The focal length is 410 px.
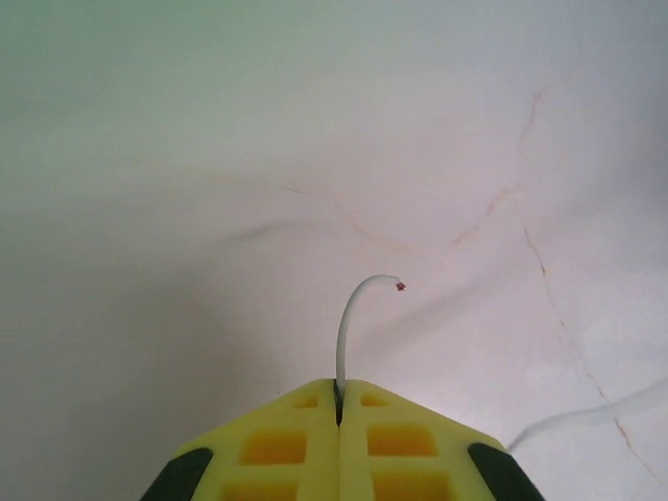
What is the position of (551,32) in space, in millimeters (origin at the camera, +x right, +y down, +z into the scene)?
(99, -99, 186)

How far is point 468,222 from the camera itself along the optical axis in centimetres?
15.5

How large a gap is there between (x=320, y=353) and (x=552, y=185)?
0.12 m

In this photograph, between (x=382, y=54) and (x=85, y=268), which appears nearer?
(x=85, y=268)

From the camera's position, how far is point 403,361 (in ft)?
0.45

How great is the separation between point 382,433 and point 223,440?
1.06 inches

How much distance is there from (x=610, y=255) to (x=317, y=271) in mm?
136

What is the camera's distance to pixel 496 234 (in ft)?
0.52

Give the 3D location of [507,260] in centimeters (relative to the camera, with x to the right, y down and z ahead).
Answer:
(6.8, 0.4, 16.0)

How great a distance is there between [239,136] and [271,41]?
36 millimetres

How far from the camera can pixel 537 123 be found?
175mm

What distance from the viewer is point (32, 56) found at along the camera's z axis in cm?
11.1

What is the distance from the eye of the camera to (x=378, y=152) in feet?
0.48

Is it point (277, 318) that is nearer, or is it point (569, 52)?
point (277, 318)

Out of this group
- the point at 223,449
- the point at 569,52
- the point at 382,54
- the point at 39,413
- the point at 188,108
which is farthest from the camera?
the point at 569,52

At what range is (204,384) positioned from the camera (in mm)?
116

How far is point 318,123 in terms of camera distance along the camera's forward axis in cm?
13.9
